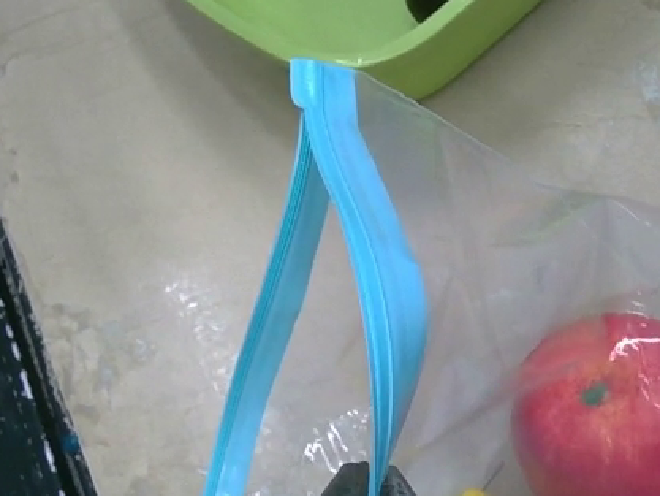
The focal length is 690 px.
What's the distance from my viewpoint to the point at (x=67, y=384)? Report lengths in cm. ~39.4 cm.
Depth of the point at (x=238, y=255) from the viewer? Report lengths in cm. ~38.7 cm.
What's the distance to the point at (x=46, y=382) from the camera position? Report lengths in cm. ~39.8 cm.
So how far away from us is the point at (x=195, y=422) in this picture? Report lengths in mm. ~360 mm.
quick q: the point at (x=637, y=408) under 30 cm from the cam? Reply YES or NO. YES.
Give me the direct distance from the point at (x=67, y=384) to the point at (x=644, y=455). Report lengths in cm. ~31.5 cm.
